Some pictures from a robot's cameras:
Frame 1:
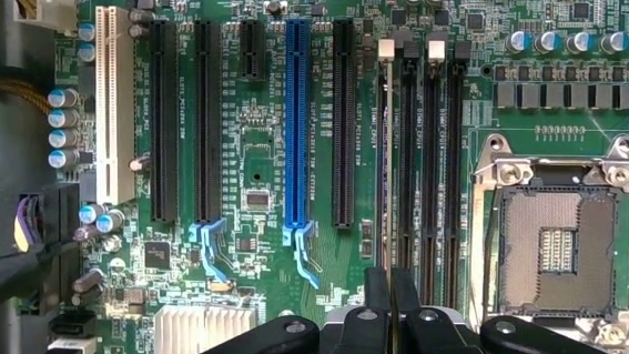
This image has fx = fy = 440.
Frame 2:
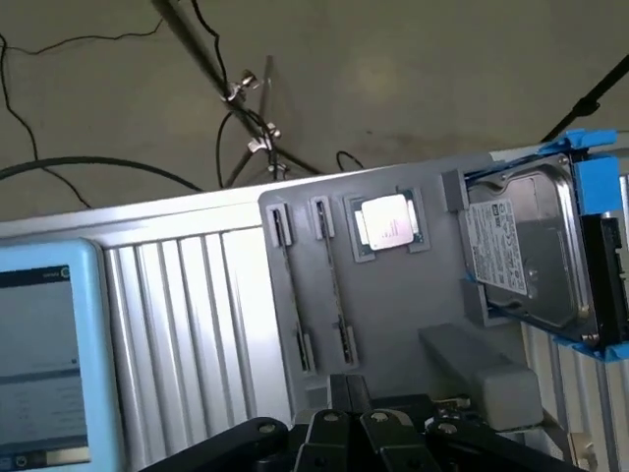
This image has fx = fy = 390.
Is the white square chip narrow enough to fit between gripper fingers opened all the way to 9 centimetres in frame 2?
yes
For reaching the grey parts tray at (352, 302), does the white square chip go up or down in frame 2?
down
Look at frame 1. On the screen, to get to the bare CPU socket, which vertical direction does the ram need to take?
down
